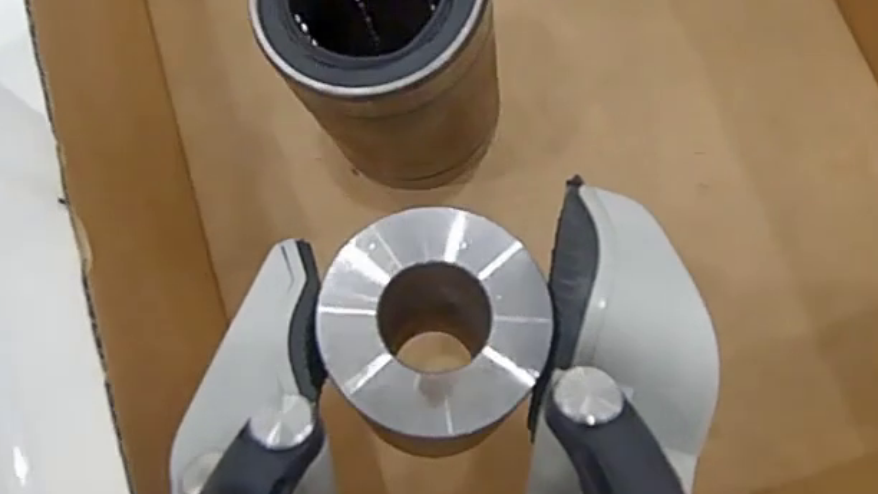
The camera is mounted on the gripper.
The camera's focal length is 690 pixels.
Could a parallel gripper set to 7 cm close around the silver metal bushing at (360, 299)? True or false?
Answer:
true
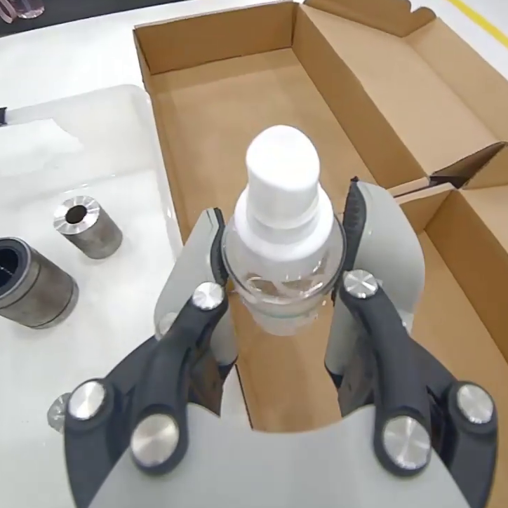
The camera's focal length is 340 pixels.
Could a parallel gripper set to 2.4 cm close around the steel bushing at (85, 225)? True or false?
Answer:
false
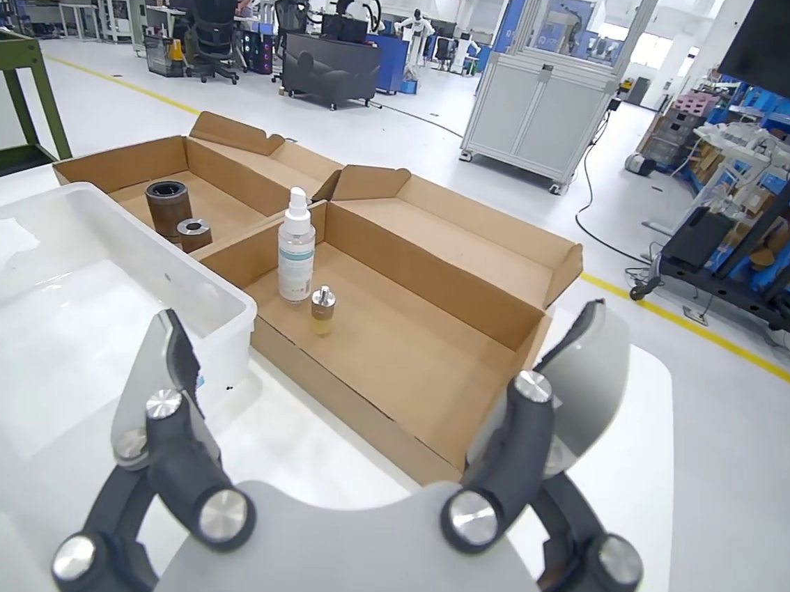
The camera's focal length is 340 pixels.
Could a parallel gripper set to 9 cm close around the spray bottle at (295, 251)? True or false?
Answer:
true
